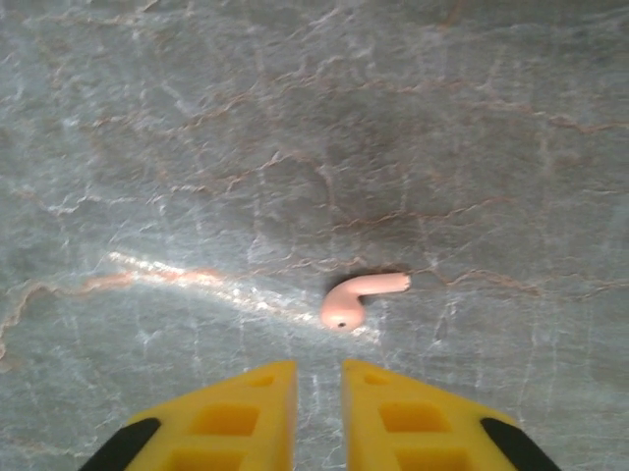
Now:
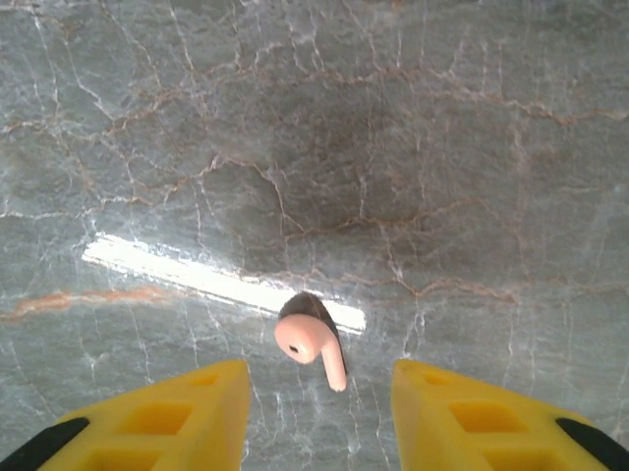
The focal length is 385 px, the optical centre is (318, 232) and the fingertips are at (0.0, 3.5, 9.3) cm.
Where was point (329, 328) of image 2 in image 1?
[367, 314]
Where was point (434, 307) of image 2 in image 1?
[465, 297]
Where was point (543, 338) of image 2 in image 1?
[564, 330]
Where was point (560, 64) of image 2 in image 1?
[583, 81]
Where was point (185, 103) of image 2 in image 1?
[254, 105]
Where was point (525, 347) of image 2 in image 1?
[547, 339]
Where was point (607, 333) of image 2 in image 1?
[625, 327]
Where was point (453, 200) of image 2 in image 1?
[485, 198]
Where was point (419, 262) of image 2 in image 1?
[452, 254]
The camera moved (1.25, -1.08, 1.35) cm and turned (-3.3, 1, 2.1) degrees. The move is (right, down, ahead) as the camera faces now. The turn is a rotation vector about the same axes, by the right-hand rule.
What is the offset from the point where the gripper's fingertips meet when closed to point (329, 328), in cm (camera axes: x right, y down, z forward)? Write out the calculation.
In image 1: (367, 314)
Lens distortion: small
Corrected for the turn = (367, 314) rotated by (3.3, -1, -2.1) degrees = (362, 289)
Shift in y = 289 - 328 = -39 px
Pixels from centre = 289 - 232 = 57 px
Depth = (focal length · move down - pixels from centre · move ahead) / shift = (385 · (-1.08) - 57 · 1.35) / (-39) = (-415.8 - 76.95) / (-39) = -492.75 / (-39) = 12.6 cm
Right of the camera = (x - centre x) · depth / focal length = (329 - 318) · 12.6 / 385 = 0.4 cm
Down from the camera = (y - centre y) · depth / focal length = (328 - 232) · 12.6 / 385 = 3.1 cm
From the fingertips = (right, down, depth) - fingertips = (0.4, 3.1, 12.6) - (0.0, 3.5, 9.3) = (0.4, -0.4, 3.3) cm
Is that point where the fingertips would close? no
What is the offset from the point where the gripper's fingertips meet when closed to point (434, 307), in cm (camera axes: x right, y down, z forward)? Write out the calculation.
In image 1: (465, 297)
Lens distortion: small
Corrected for the turn = (465, 297) rotated by (3.3, -1, -2.1) degrees = (458, 269)
Shift in y = 269 - 307 = -38 px
Pixels from centre = 269 - 232 = 37 px
Depth = (focal length · move down - pixels from centre · move ahead) / shift = (385 · (-1.08) - 37 · 1.35) / (-38) = (-415.8 - 49.95) / (-38) = -465.75 / (-38) = 12.3 cm
Right of the camera = (x - centre x) · depth / focal length = (434 - 318) · 12.3 / 385 = 3.7 cm
Down from the camera = (y - centre y) · depth / focal length = (307 - 232) · 12.3 / 385 = 2.4 cm
From the fingertips = (right, down, depth) - fingertips = (3.7, 2.4, 12.3) - (0.0, 3.5, 9.3) = (3.7, -1.1, 3.0) cm
Is that point where the fingertips would close? no
